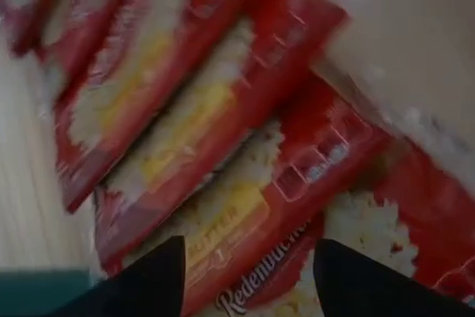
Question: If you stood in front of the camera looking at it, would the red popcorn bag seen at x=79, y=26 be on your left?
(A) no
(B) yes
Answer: A

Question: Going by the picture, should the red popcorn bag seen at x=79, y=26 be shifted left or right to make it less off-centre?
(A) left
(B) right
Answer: B

